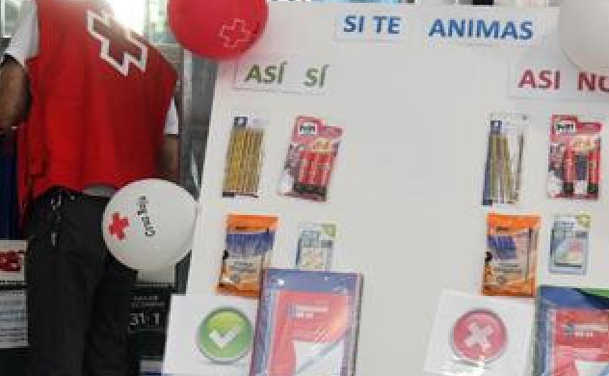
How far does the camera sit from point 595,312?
226 cm

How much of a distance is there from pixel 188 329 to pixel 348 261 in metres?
0.33

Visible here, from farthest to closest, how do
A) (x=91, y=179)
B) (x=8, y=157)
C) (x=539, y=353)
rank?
(x=8, y=157) > (x=91, y=179) > (x=539, y=353)

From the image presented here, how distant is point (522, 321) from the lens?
227cm

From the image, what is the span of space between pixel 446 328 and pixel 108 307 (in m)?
1.15

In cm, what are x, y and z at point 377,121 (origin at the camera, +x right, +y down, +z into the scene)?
(14, -13, 238)

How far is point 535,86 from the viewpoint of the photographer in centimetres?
238

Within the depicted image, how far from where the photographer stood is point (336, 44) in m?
2.43

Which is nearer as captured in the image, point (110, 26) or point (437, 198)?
point (437, 198)

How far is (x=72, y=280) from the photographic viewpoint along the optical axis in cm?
296

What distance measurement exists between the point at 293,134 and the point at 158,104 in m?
0.80

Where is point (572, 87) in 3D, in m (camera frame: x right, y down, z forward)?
(0.51, -0.19, 2.37)

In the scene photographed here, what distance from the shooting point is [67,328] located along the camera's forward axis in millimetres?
2976

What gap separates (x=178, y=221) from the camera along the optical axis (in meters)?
2.32

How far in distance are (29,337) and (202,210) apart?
0.94 meters

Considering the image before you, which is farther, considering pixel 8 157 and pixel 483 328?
pixel 8 157

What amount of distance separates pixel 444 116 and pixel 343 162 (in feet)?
0.70

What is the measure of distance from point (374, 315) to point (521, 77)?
543 millimetres

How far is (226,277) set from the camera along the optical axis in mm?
2308

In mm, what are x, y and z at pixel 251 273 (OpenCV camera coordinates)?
(-102, 163, 2305)

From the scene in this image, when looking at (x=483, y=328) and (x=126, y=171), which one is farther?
(x=126, y=171)

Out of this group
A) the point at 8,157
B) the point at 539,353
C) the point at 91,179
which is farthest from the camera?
the point at 8,157

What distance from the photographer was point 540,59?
2.39 metres
